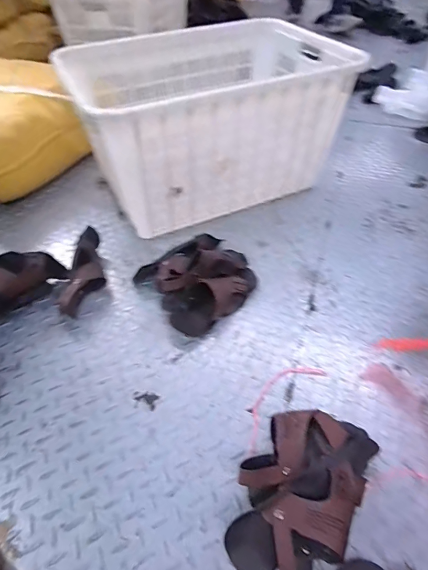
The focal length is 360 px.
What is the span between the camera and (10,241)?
1.056m

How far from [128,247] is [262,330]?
1.494 feet

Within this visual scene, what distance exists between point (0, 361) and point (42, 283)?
0.204m

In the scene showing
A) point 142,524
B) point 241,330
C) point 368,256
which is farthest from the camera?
point 368,256

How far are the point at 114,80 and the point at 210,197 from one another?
0.477m

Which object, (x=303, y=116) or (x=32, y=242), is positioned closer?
(x=303, y=116)

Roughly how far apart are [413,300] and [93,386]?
0.743m

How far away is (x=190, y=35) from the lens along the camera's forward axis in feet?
3.695

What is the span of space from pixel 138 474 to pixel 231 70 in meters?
1.217

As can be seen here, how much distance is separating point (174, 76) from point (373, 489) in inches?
47.96

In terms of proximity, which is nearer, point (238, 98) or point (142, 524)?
point (142, 524)

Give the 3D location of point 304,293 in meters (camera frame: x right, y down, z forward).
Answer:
(0.219, 0.020, 0.883)

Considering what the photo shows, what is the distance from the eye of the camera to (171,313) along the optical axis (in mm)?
826

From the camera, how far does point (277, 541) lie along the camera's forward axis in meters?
0.518

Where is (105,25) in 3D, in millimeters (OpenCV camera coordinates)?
(-477, -1138, 1596)

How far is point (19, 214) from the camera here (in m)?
1.107

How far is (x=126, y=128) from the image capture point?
0.748 meters

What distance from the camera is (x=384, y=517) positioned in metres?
0.576

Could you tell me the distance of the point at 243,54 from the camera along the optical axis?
1197mm

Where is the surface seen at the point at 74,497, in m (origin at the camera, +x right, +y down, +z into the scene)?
(-0.227, 0.347, 0.593)

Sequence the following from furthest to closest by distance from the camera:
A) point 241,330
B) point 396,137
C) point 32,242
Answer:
point 396,137 > point 32,242 > point 241,330

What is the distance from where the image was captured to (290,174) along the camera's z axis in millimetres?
1083

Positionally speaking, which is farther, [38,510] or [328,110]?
[328,110]
